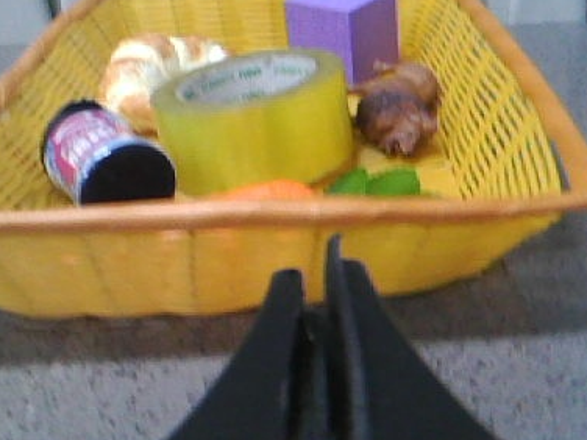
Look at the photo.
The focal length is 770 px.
> Should the operator aim the camera further right or left to push the croissant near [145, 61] out of the frame sooner?
Options: right | left
right
> In the camera view, does sliding the croissant away from the tape mean moving it right or left?
Options: right | left
left
